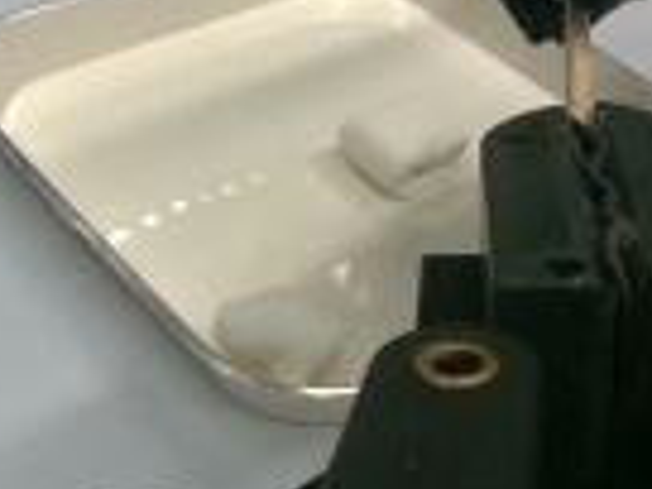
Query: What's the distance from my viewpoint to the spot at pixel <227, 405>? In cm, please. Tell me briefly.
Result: 21.6 cm.
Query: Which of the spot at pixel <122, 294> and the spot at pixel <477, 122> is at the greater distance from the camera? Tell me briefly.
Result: It's the spot at pixel <477, 122>.
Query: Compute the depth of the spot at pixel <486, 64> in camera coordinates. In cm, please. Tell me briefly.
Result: Looks like 30.6 cm.
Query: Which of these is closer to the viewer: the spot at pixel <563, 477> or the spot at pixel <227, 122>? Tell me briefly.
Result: That's the spot at pixel <563, 477>.
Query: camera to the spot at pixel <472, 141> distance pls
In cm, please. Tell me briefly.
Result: Looks like 28.0 cm.
